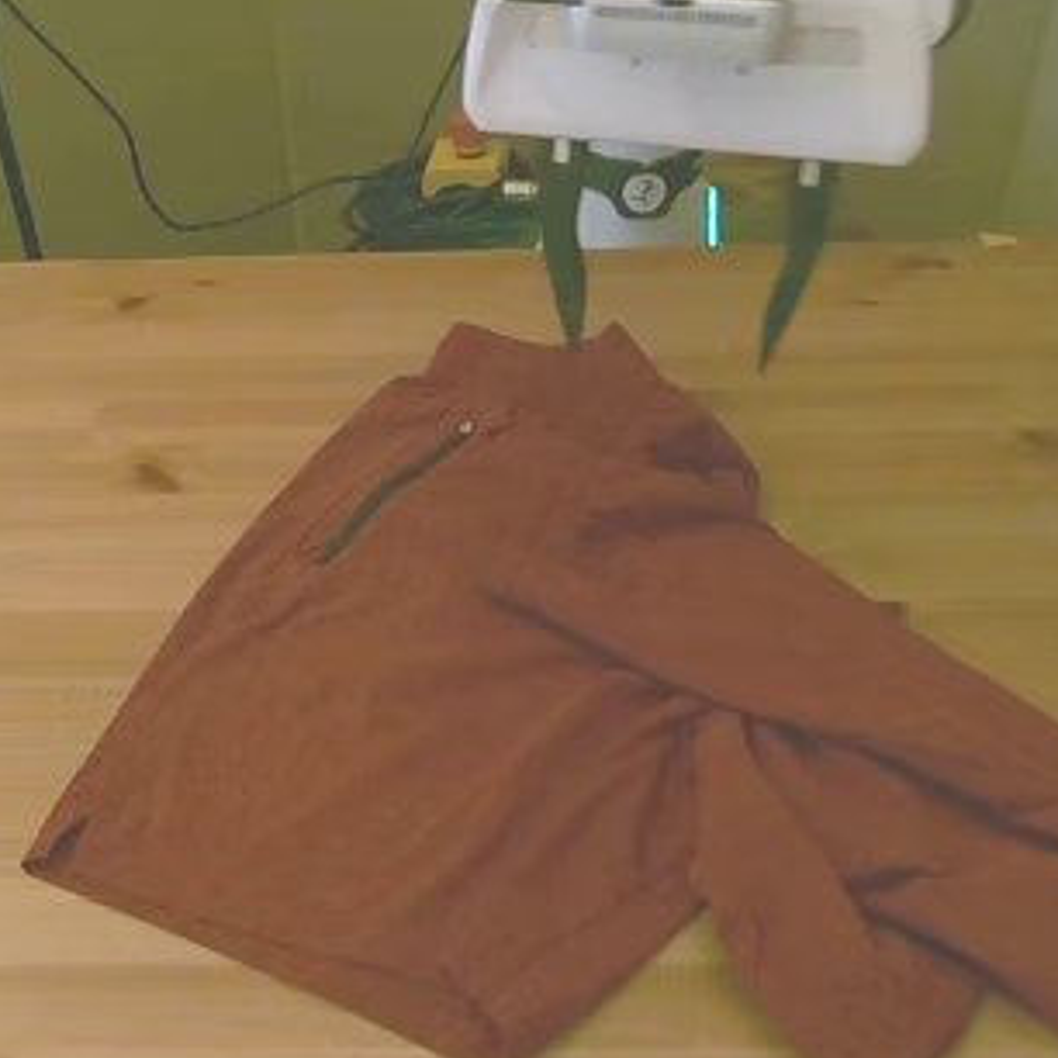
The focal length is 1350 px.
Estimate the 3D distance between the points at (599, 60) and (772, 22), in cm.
7.3
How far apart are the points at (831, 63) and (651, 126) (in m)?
0.077
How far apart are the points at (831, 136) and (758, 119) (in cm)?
3.0
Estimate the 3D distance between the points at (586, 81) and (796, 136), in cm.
9.2
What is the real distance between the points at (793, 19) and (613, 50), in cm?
7.5
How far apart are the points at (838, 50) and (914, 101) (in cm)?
3.7
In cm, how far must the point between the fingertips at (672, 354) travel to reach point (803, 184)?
9.9
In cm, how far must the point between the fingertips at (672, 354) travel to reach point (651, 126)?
10.8
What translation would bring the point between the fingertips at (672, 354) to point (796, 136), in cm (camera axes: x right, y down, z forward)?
4.1, -9.0, -6.1
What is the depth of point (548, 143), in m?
0.602
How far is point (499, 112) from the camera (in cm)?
59.7
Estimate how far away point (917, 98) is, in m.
0.543
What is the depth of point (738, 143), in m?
0.571
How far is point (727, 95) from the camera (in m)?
0.566
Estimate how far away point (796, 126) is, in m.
0.560
